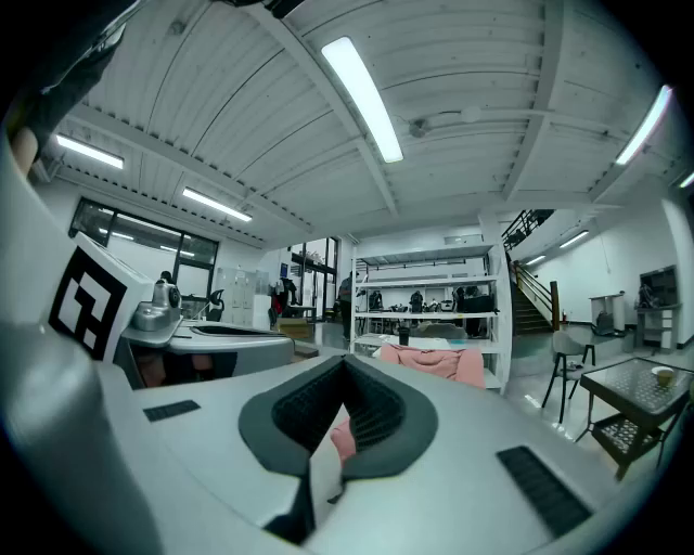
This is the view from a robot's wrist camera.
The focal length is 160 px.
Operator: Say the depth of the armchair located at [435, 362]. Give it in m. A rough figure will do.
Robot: 0.9 m
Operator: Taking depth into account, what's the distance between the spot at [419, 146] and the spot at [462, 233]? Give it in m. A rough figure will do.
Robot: 4.8 m
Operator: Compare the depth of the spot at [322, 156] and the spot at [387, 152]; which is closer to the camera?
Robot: The spot at [387, 152]
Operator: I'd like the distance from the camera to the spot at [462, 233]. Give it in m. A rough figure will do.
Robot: 5.0 m
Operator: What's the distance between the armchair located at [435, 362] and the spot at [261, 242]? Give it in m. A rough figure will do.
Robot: 5.1 m
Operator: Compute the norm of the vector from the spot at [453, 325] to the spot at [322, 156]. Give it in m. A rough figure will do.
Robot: 3.0 m
